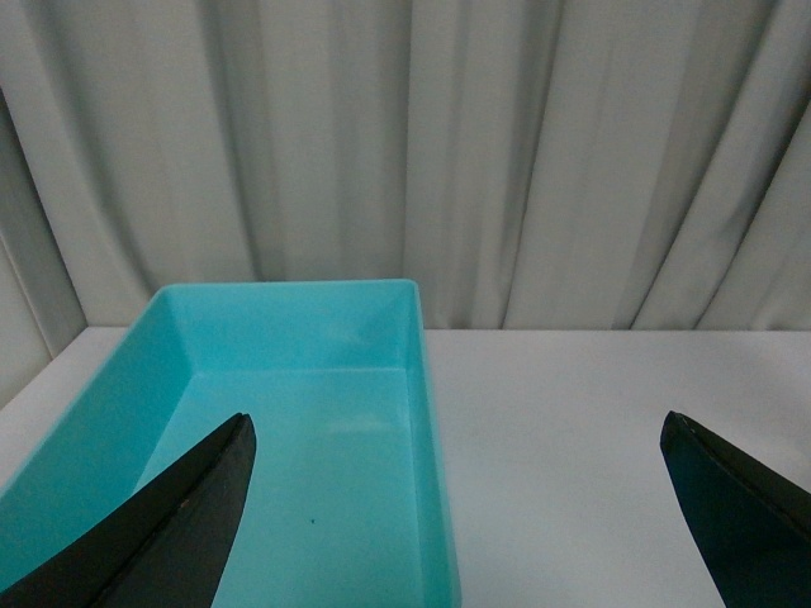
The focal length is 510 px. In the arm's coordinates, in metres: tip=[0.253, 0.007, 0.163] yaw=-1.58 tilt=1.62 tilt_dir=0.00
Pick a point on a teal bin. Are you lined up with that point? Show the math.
Teal bin: at (306, 419)
Going straight down, the gripper lands: below the picture
Error right in the picture ≈ -0.094 m
Error up in the picture ≈ 0.278 m
Picture right, in the arm's axes = (cos(yaw), sin(yaw)) = (cos(-1.58), sin(-1.58)) = (-0.009, -1.000)
Picture up, in the arm's axes = (-sin(yaw), cos(yaw)) = (1.000, -0.009)
Move = error right × picture right + error up × picture up = -0.094 × (-0.009, -1.000) + 0.278 × (1.000, -0.009) = (0.279, 0.091) m
Target = tip + move = (0.253, 0.007) + (0.279, 0.091) = (0.532, 0.098) m
Length of the move = √(0.279² + 0.091²) = 0.293 m
Lined up (within 0.02 m)? 0.293 ≥ 0.02, so no
